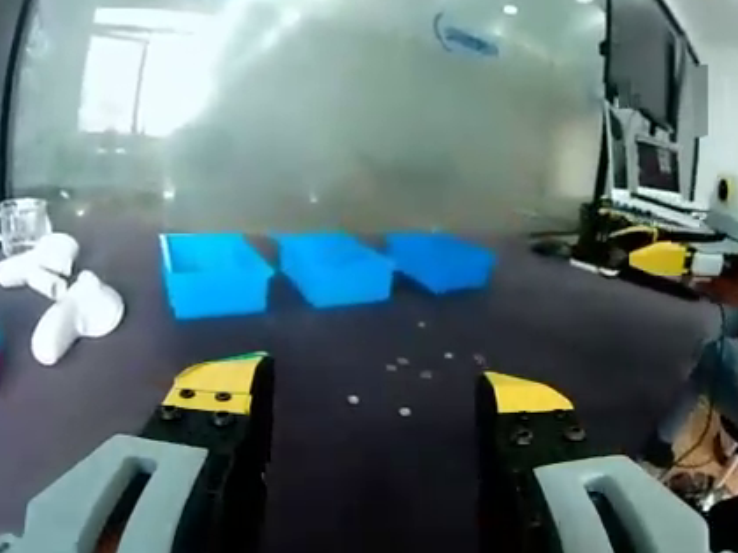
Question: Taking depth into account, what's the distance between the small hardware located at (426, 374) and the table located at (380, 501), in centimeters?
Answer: Somewhere around 15.8 centimeters.

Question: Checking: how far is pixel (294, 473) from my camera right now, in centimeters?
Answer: 21.1 centimeters or so.

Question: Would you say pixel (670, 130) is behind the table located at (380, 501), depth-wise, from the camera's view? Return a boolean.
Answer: true

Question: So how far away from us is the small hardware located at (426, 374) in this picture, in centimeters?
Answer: Roughly 34.1 centimeters from the viewpoint.

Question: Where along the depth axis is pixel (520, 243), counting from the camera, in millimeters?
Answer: Somewhere near 968 millimeters.

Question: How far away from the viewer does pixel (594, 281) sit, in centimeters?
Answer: Roughly 66.3 centimeters from the viewpoint.

